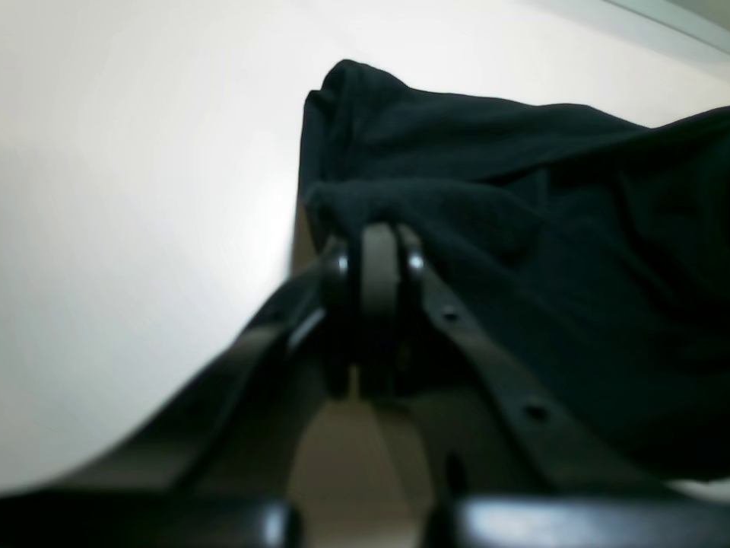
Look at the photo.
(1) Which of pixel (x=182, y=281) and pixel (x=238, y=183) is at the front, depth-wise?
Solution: pixel (x=182, y=281)
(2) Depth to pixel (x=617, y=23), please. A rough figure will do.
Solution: roughly 0.48 meters
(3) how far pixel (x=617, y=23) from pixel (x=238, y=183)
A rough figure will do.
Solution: roughly 0.49 meters
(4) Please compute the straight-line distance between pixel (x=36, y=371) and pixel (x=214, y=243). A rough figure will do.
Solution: roughly 0.11 meters
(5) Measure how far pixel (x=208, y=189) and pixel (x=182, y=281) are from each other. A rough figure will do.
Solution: roughly 0.06 meters
